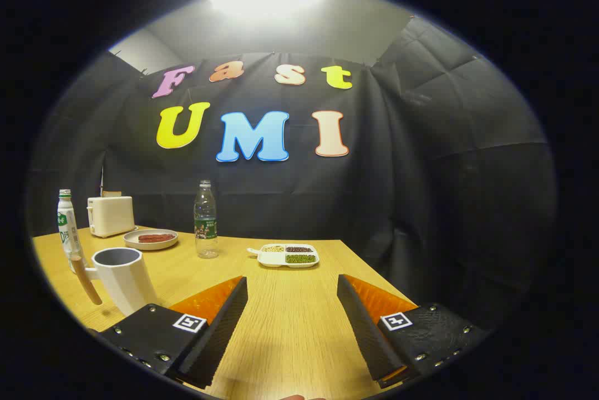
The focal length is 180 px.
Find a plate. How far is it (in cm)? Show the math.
Position in the image: (271, 259)
Endpoints: (257, 255), (318, 255)
Apparent size = 318 − 257 = 61 px
Actual size ≈ 15.3 cm
Depth = focal length × actual size / apparent size = 180 × 15.3 / 61 = 45.1 cm
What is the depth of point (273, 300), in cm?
25.4
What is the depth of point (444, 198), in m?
0.581
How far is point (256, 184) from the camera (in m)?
0.765
